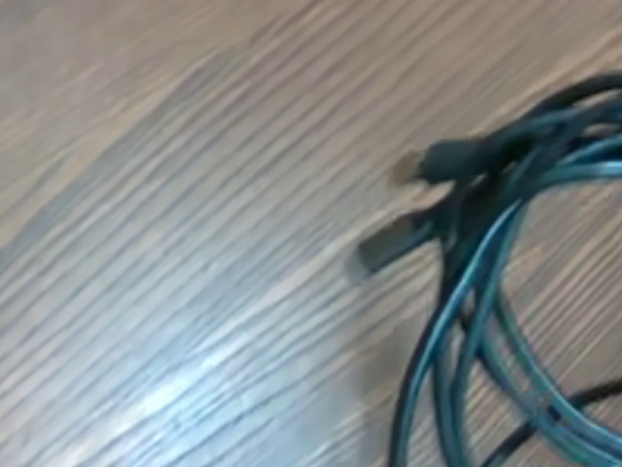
depth diff the surface at column 546, row 3 - the surface at column 46, row 277 (inches)	3.7
camera range to the surface at column 263, row 77 (inches)	15.5
est. distance the surface at column 257, row 158 to the surface at column 151, row 279 (inches)	3.3
the surface at column 349, row 162 observed depth (inches)	15.0
depth reading for the surface at column 151, row 279 (inches)	13.6
depth to the surface at column 364, row 48 (inches)	16.0
